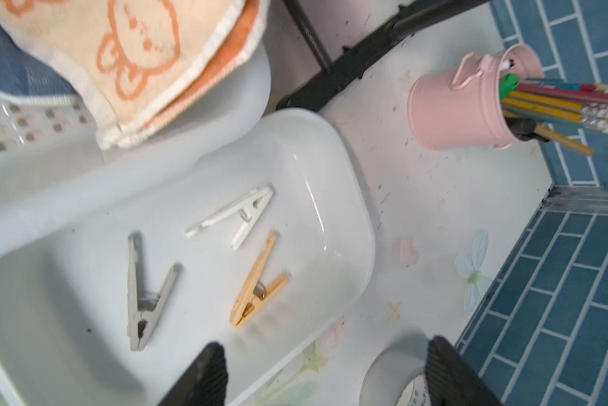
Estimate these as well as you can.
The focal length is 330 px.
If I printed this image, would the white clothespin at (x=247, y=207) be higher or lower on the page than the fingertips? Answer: higher
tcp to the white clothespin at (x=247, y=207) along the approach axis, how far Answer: roughly 18.7 centimeters
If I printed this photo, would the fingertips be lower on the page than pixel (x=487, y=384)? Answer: no
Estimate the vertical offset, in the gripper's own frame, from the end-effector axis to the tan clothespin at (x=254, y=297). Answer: 14.3 centimeters down
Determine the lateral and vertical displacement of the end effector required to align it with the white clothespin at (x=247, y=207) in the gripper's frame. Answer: 6.7 centimeters left; 7.6 centimeters down
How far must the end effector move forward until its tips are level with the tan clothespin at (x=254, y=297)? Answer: roughly 15.1 centimeters
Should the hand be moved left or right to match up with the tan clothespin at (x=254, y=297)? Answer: left
